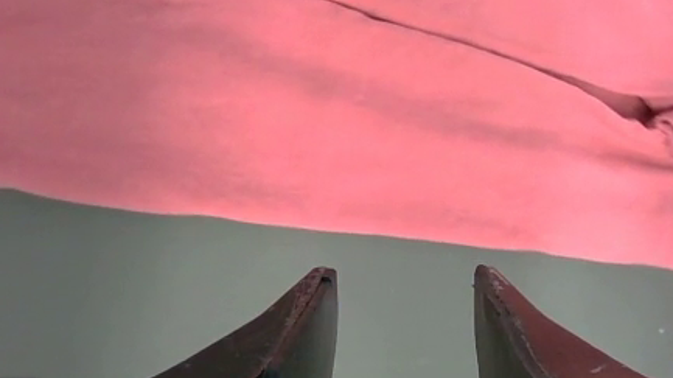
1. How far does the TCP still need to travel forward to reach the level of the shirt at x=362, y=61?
5.5in
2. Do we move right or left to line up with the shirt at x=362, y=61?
left
